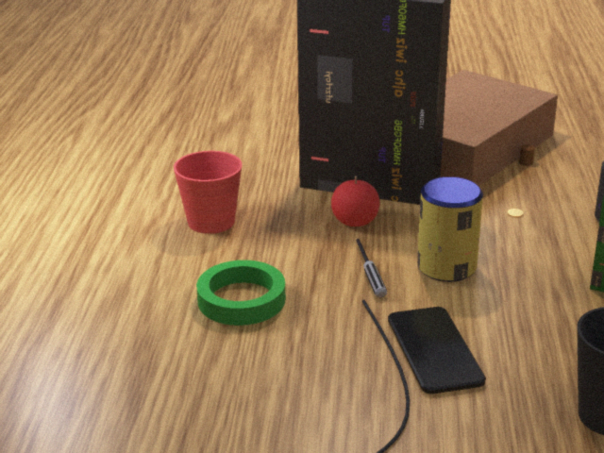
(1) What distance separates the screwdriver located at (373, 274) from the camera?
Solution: Looks like 127 cm.
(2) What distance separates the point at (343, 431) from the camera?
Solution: Looks like 104 cm.
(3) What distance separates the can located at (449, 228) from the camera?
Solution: Looks like 123 cm.
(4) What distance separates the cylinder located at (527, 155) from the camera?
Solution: Looks like 154 cm.
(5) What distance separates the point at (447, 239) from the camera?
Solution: Looks like 124 cm.
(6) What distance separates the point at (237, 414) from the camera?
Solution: Looks like 106 cm.
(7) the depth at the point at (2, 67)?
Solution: 192 cm.
